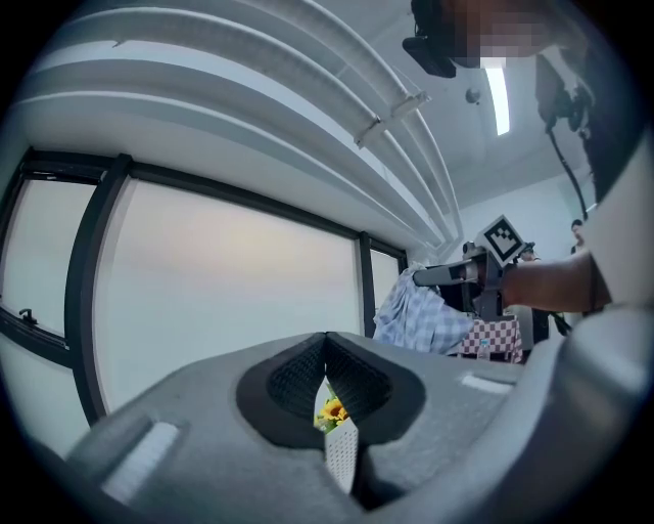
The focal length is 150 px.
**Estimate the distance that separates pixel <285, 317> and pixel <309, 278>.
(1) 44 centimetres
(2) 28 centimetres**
2

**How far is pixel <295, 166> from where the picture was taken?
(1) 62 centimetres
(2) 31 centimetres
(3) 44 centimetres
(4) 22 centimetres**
1

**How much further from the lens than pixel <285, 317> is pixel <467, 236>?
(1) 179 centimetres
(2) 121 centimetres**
2

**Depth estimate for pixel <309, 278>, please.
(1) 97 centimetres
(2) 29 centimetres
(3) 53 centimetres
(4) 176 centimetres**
1

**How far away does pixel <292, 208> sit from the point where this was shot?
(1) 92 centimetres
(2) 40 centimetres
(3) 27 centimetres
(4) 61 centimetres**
1

